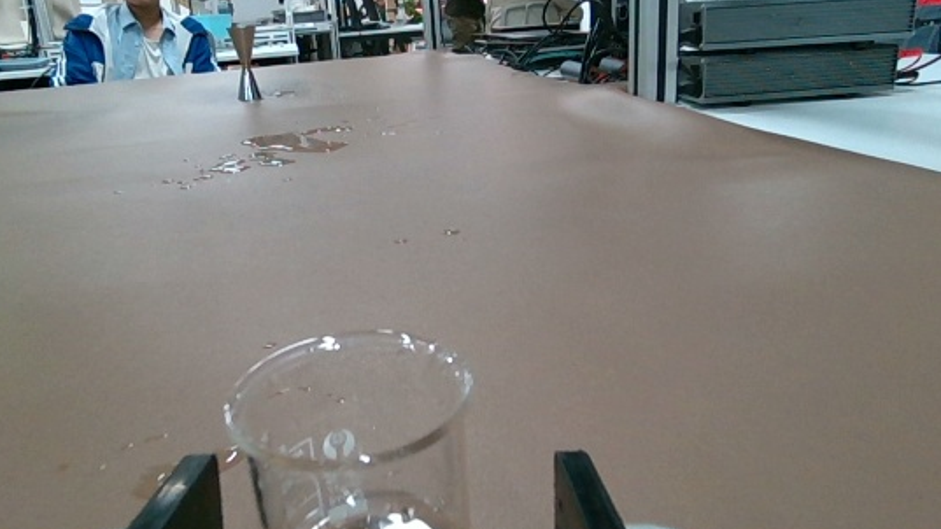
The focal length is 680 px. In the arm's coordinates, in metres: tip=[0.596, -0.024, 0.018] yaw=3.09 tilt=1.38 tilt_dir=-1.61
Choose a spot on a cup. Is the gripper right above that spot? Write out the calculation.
Cup: at (346, 421)
Where the gripper would land: (389, 468)
Offset right in the image ≈ -0.006 m
Offset up in the image ≈ -0.013 m, ignoring height (the point only appears above the landing spot because of the viewpoint)
Image right, in the arm's axes = (cos(yaw), sin(yaw)) = (cos(3.09), sin(3.09)) = (-0.999, 0.052)
Image up, in the arm's axes = (-sin(yaw), cos(yaw)) = (-0.052, -0.999)
Move = offset right · image right + offset up · image up = -0.006 · (-0.999, 0.052) + (-0.013) · (-0.052, -0.999) = (0.007, 0.013) m
New position = tip + move = (0.596, -0.024) + (0.007, 0.013) = (0.603, -0.011) m
Length of the move = √(0.007² + 0.013²) = 0.015 m
Lined up (within 0.02 m)? 0.015 < 0.02, so yes
